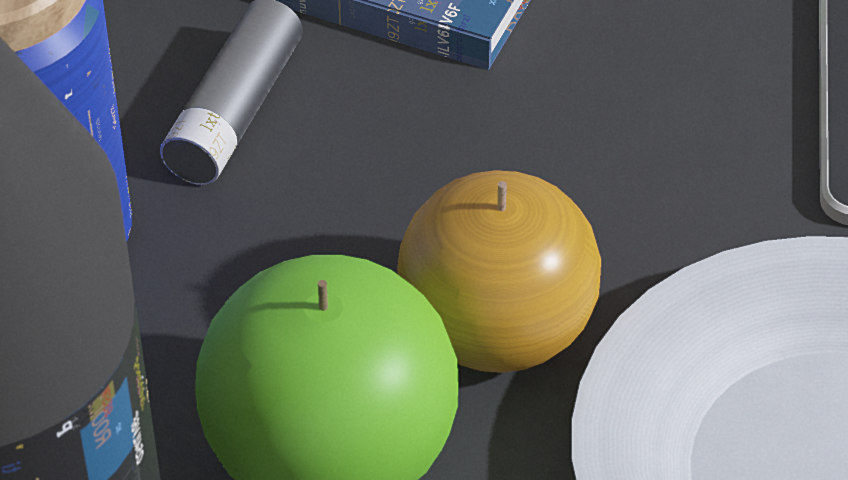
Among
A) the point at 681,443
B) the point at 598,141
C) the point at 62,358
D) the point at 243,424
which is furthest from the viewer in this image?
the point at 598,141

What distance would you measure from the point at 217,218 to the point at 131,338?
0.227 m

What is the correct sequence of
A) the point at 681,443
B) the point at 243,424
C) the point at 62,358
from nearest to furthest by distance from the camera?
the point at 62,358 → the point at 243,424 → the point at 681,443

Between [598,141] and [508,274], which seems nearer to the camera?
[508,274]

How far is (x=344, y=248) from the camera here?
763 mm

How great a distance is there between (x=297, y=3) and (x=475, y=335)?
184 mm

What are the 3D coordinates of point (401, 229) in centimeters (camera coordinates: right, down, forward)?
(-0.7, -0.3, 76.8)

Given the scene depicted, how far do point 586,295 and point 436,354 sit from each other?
6.1cm

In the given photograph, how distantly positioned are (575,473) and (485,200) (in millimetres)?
84

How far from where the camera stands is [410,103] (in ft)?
2.644

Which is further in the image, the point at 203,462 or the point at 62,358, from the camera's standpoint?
the point at 203,462

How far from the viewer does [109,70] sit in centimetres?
70.9

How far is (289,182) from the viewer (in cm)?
78.2

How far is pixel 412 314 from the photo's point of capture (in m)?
0.665

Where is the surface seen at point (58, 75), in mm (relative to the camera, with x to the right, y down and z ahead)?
(-103, -46, 680)

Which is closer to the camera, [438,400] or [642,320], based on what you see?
[438,400]

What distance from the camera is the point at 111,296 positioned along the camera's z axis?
0.525 meters

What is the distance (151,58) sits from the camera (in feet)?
2.691

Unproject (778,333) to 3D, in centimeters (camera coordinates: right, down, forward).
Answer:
(10.8, 2.8, 73.0)

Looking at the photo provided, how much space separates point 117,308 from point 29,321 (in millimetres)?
33

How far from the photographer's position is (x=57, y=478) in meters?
0.543

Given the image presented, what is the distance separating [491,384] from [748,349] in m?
0.078

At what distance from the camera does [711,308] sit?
72.9 cm
